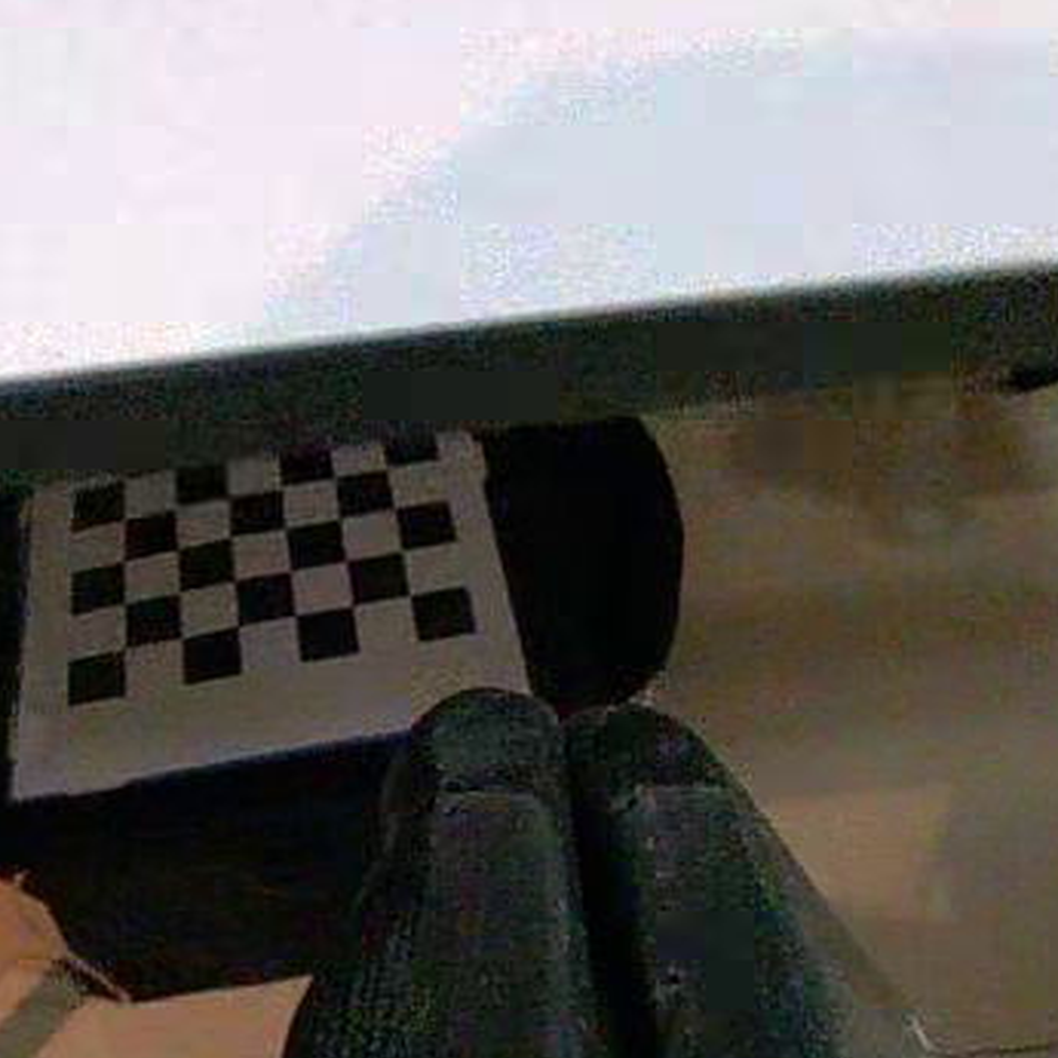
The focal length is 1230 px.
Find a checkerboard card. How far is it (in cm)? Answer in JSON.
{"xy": [265, 605], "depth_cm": 66.5}
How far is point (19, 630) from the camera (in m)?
0.68
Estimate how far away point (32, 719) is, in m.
0.64
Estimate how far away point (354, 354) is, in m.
0.13
